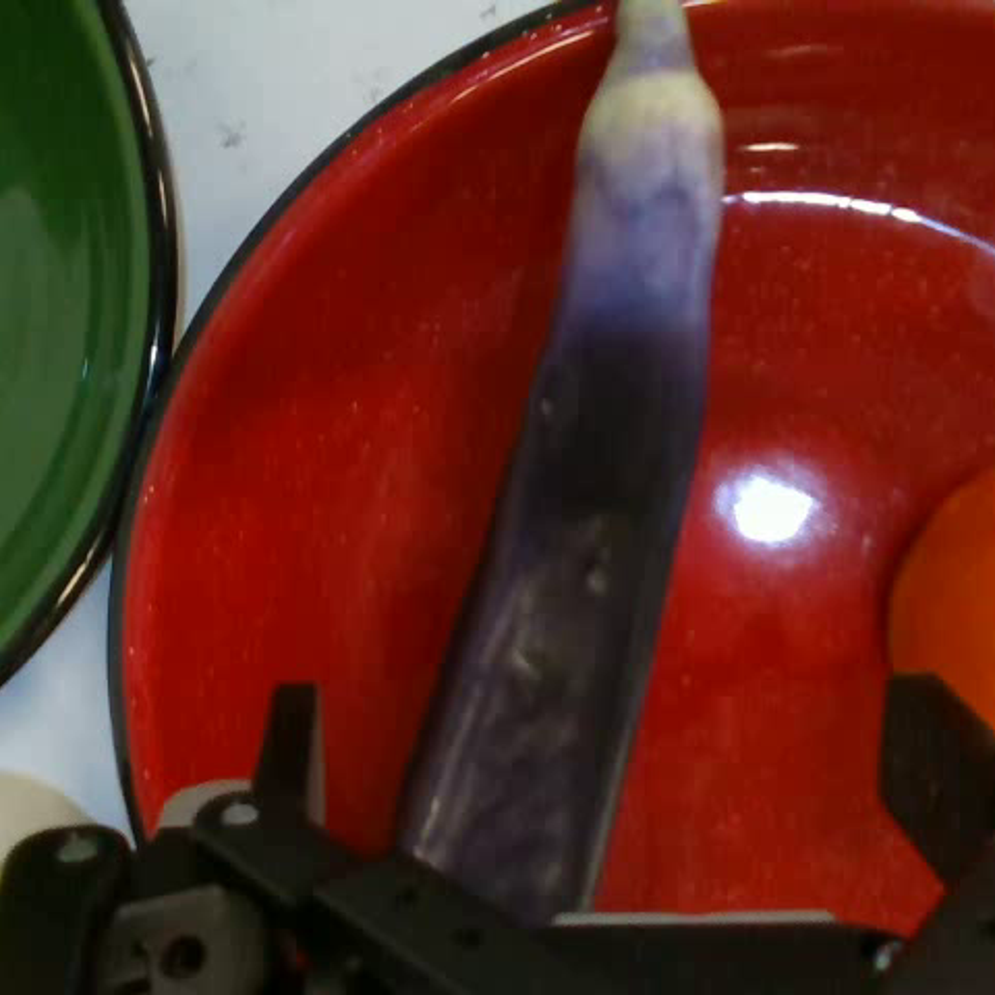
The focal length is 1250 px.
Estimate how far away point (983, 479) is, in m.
0.233
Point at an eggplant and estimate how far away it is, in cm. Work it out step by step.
Pixel: (517, 772)
Endpoints: (519, 439), (689, 485)
Apparent span = √((689 − 519)² + (485 − 439)²) = 176 px
Actual span ≈ 3.1 cm
Depth = focal length × actual span ÷ apparent span = 1250 × 3.1 ÷ 176 = 22.0 cm
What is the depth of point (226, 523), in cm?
25.1
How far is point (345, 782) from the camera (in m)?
0.262
